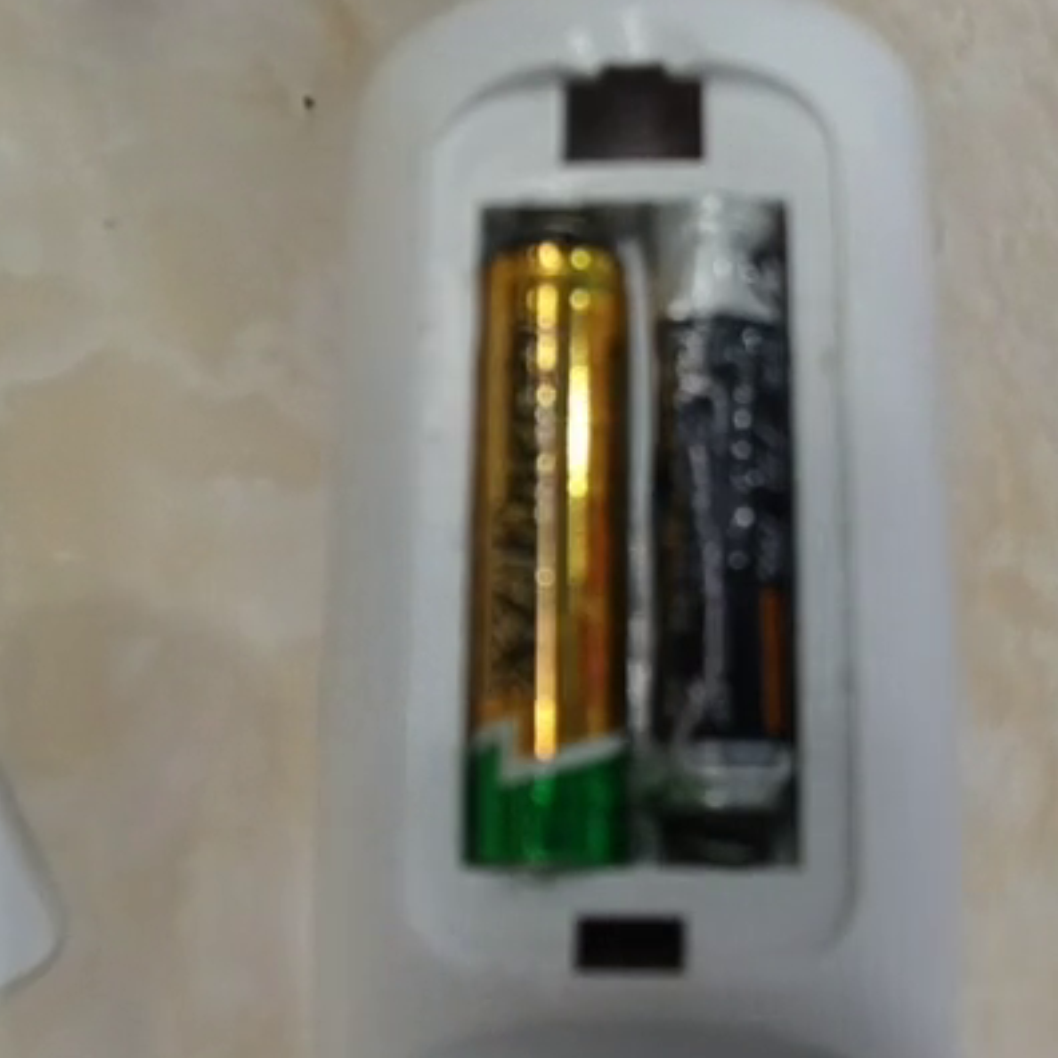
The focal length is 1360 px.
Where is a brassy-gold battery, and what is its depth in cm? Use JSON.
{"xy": [546, 760], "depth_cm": 8.3}
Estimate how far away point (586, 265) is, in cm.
9.0
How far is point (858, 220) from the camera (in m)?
0.093
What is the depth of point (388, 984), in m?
0.082
